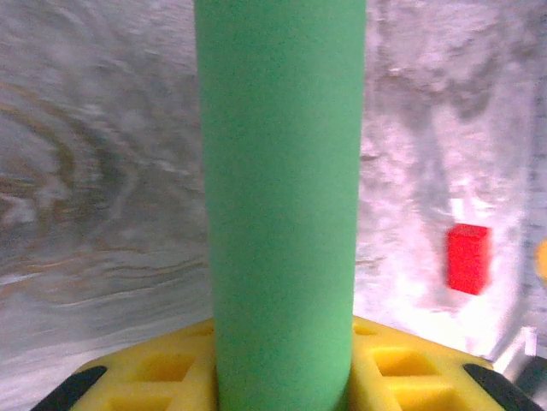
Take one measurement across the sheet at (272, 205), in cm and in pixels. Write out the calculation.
Real span ≈ 2.3 cm
Edges: (206, 205), (356, 205)
Span in the image = 356 - 206 = 150 px
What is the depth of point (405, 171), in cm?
26.0
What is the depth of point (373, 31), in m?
0.216
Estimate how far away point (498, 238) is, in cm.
41.7
